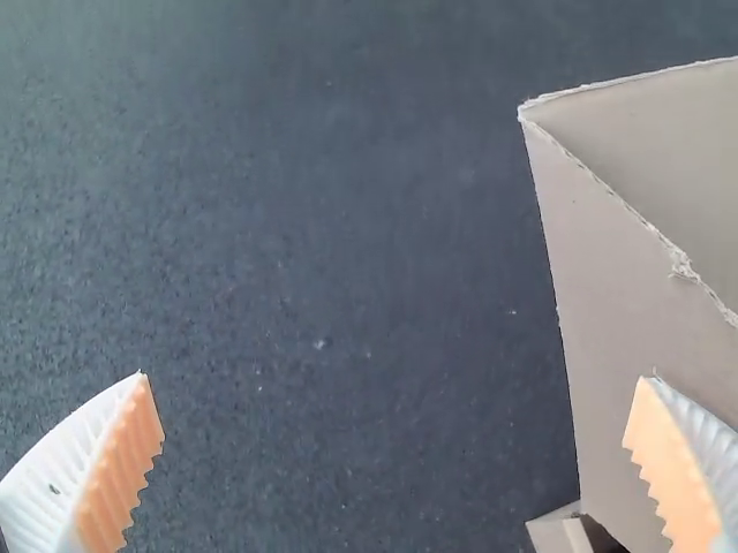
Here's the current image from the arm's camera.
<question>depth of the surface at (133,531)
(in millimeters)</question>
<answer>269 mm.</answer>
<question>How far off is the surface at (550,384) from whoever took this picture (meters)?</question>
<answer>0.294 m.</answer>
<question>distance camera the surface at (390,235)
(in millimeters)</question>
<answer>326 mm.</answer>
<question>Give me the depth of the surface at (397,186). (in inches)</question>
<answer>13.3 in.</answer>
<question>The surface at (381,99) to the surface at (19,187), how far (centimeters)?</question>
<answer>25.0 cm.</answer>
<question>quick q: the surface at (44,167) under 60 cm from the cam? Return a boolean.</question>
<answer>True</answer>
